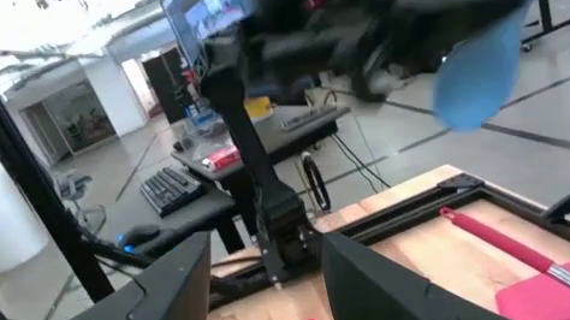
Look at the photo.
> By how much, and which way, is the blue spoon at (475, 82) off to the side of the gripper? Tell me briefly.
Probably 18.5 cm right.
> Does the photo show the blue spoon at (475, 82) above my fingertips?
Yes.
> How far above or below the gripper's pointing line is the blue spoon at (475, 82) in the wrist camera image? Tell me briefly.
Roughly 2.1 cm up.
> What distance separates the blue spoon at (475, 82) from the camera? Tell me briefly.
31.0 cm, roughly.
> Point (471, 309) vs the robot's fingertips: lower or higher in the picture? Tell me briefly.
In the picture, point (471, 309) appears lower than the robot's fingertips.
